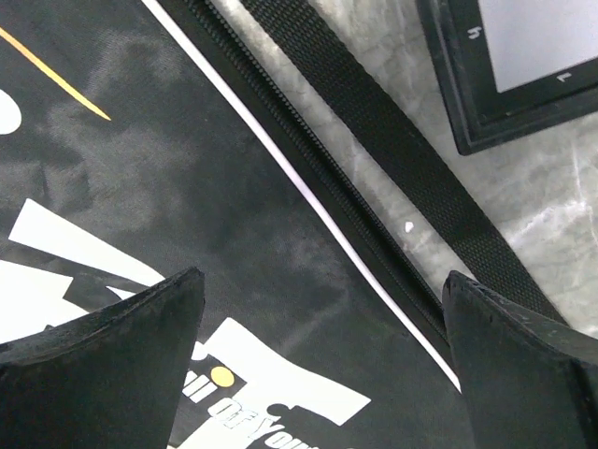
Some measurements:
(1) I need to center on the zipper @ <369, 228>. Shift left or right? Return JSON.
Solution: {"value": "right"}
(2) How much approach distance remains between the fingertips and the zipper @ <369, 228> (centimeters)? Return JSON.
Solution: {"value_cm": 1.9}
